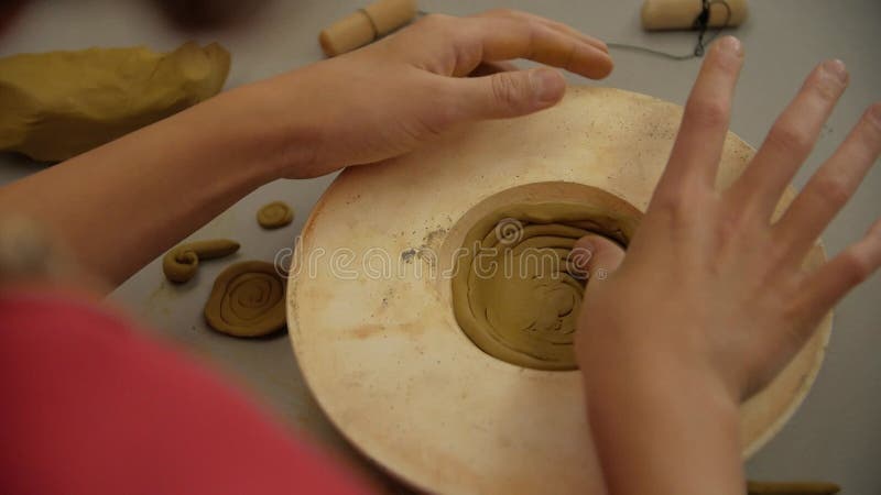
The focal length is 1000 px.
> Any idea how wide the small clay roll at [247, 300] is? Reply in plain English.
3.7 cm or so.
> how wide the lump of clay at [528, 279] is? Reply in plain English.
7.3 cm, roughly.
